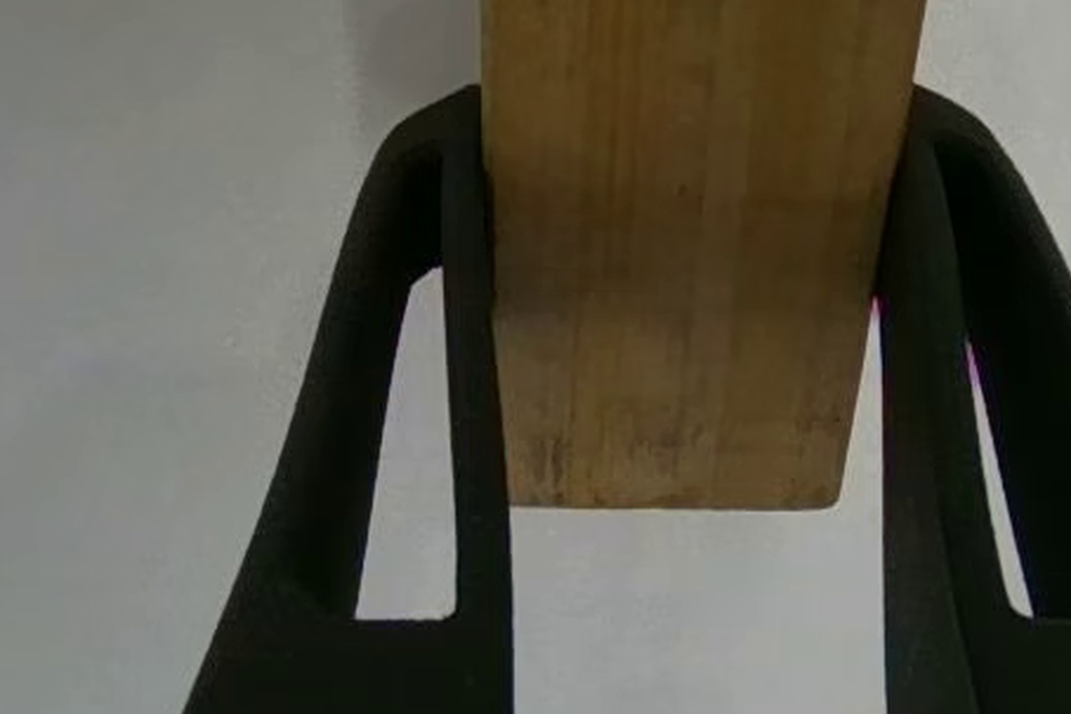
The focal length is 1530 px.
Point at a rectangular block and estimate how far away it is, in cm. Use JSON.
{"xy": [692, 57], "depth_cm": 11.5}
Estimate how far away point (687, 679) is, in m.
0.23
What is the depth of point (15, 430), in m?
0.19
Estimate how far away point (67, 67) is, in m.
0.17
